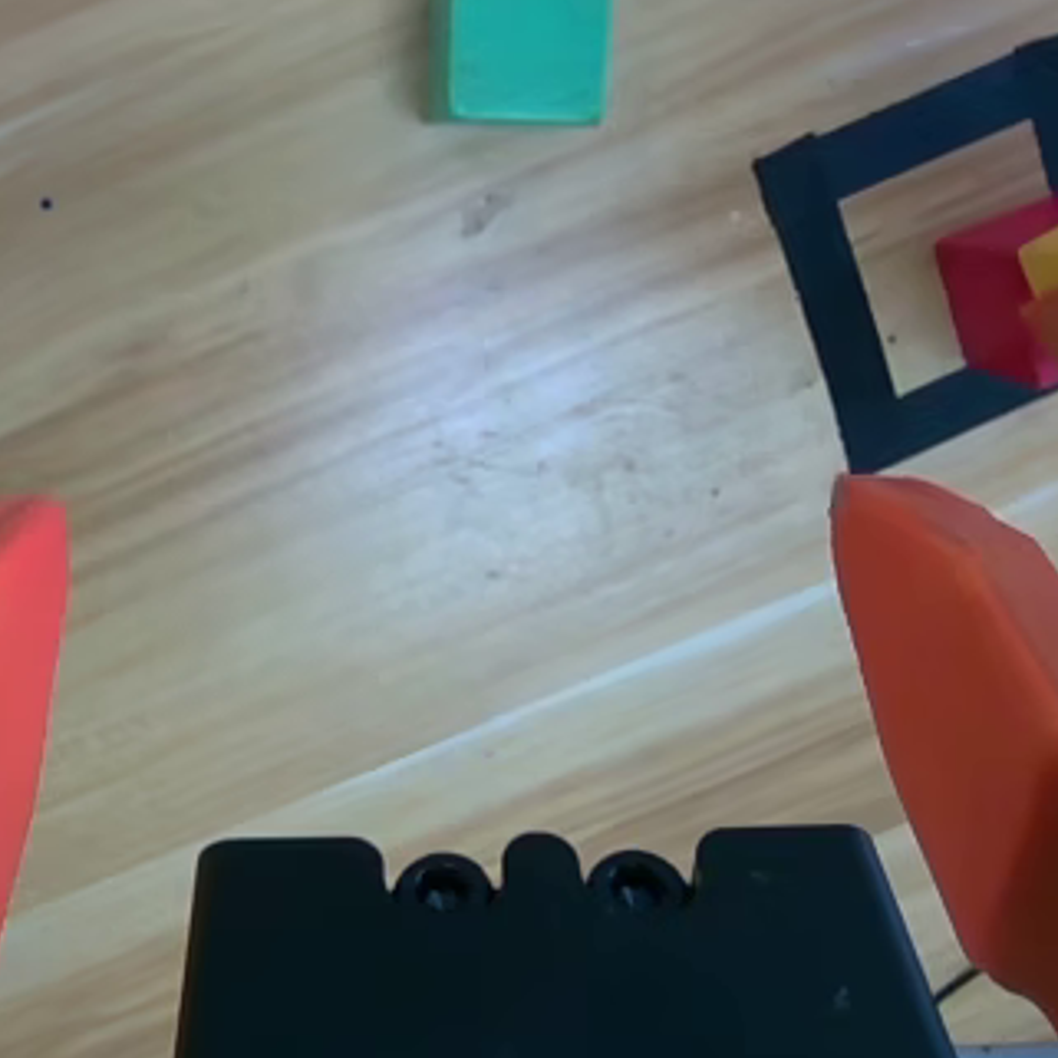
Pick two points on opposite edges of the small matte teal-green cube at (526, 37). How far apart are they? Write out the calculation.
Physical size ~ 4.3 cm
Endpoints: (436, 37), (608, 37)
Apparent size = 608 - 436 = 172 px
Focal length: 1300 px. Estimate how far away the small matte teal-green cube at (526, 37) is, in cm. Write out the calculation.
Distance = focal length * physical size / apparent size = 1300 * 4.3 / 172 = 32.5 cm
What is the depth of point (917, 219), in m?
0.38
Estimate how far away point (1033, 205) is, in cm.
37.6
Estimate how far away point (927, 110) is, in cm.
37.3
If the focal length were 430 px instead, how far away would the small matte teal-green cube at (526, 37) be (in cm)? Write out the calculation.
Distance = focal length * physical size / apparent size = 430 * 4.3 / 172 = 10.8 cm
